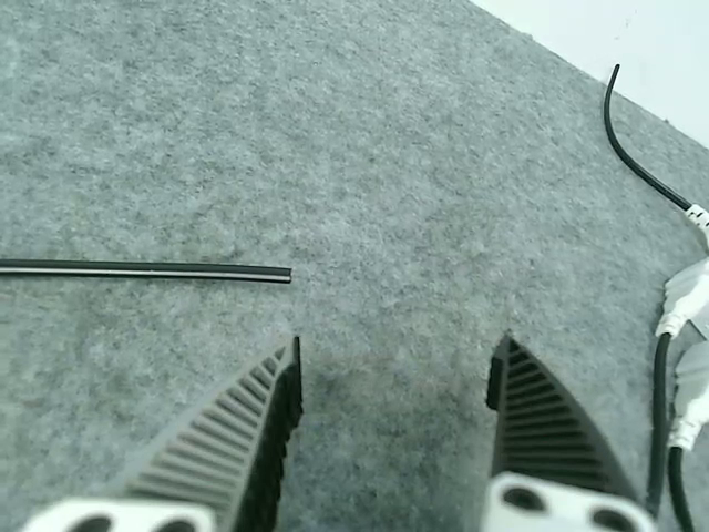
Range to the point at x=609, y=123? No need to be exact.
approximately 356 millimeters

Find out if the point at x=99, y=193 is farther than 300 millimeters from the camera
nope

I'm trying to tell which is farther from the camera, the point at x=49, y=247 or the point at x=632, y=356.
the point at x=632, y=356

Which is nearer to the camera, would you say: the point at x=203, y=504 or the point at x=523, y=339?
the point at x=203, y=504

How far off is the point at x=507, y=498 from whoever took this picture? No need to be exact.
approximately 74 millimeters

